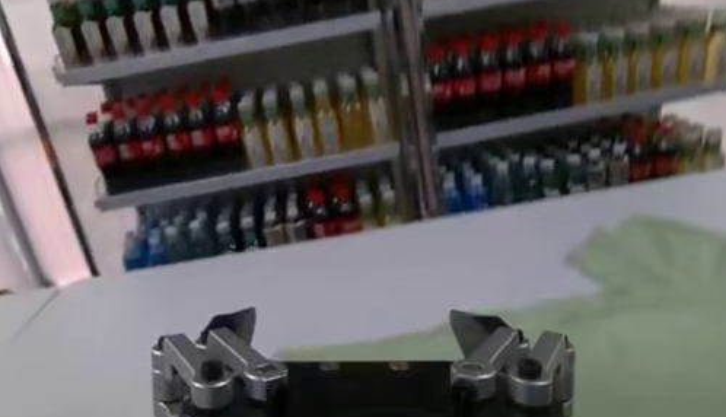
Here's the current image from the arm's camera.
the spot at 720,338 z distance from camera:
16.2in
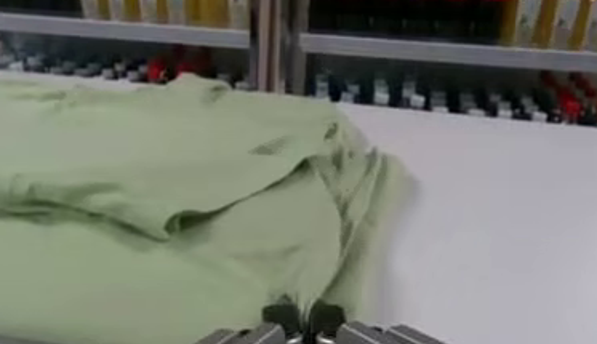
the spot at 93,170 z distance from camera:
13.6in
